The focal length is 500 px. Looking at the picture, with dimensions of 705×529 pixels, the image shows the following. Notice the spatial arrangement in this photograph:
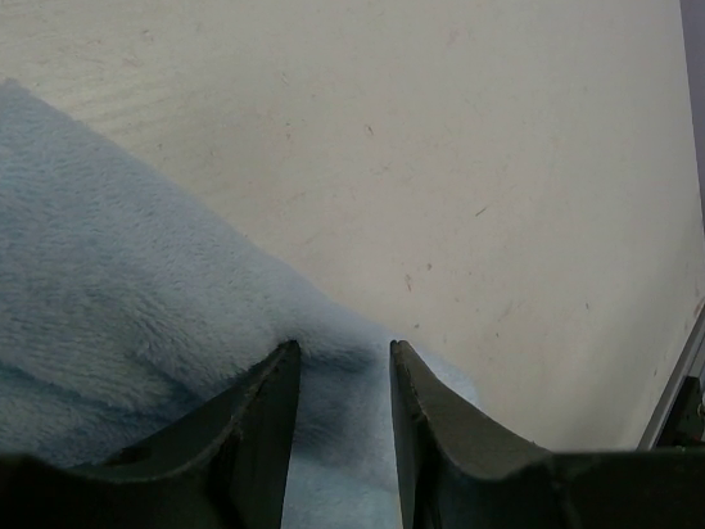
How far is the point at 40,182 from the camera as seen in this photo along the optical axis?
0.376ft

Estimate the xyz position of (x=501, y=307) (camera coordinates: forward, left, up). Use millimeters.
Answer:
(265, -80, -23)

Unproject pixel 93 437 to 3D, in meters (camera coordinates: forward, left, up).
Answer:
(0.118, 0.061, -0.040)

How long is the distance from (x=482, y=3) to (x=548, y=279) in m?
0.16

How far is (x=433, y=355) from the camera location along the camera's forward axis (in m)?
0.23

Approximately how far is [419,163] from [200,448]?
16.8 centimetres

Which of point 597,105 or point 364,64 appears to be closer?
point 364,64

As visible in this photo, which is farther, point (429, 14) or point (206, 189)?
point (429, 14)

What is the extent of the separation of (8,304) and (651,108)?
0.47m

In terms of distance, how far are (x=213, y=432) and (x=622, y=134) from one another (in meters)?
0.39

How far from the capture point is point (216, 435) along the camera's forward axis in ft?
0.27

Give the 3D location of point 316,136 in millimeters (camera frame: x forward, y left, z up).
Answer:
(180, 13, 46)

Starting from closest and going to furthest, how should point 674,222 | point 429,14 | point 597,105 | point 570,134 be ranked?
point 429,14 → point 570,134 → point 597,105 → point 674,222

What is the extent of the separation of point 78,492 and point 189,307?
0.299 ft

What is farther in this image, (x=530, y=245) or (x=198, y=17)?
(x=530, y=245)

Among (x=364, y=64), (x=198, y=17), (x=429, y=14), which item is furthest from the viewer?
(x=429, y=14)

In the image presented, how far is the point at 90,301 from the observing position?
11.7 centimetres

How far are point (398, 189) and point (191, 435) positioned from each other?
0.15 m

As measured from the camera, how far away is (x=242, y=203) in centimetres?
16.1

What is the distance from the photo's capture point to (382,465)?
6.81 inches

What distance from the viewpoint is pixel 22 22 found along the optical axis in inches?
4.76

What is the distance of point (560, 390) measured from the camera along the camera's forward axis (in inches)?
12.39

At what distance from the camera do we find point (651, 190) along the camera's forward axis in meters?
0.42
